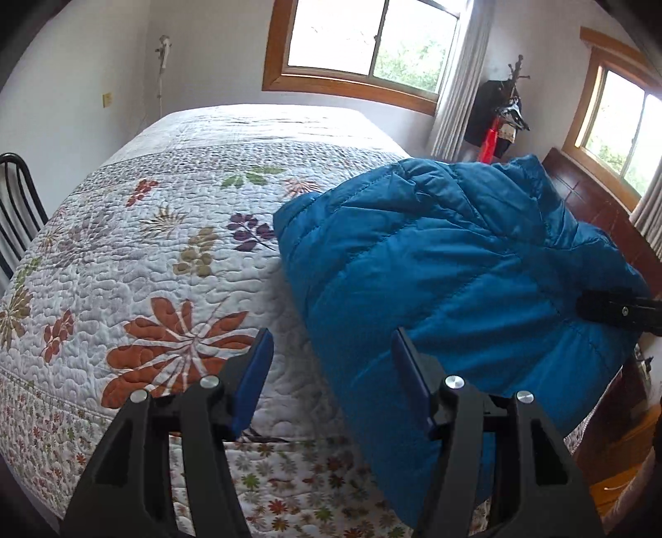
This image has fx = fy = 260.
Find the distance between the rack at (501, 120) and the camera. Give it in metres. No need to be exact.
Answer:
From the viewpoint of this photo, the rack at (501, 120) is 1.63 metres away.
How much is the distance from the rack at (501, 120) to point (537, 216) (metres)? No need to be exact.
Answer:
The actual distance between the rack at (501, 120) and point (537, 216) is close to 2.44 metres.
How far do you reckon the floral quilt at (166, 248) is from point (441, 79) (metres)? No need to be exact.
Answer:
Measured point to point, the floral quilt at (166, 248) and point (441, 79) are 2.46 metres apart.
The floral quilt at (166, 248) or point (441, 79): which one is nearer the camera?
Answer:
In the depth comparison of the floral quilt at (166, 248) and point (441, 79), the closer one is the floral quilt at (166, 248).
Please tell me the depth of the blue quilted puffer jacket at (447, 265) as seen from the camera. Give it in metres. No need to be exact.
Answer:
Measured from the camera, the blue quilted puffer jacket at (447, 265) is 0.15 metres away.
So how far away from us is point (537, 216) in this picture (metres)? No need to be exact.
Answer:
In camera coordinates, point (537, 216) has a depth of 0.14 metres.
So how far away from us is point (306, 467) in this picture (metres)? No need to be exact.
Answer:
In this image, the depth of point (306, 467) is roughly 0.15 metres.
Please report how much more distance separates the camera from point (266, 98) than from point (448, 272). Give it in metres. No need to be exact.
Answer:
The additional distance from the camera to point (266, 98), beyond point (448, 272), is 1.37 metres.
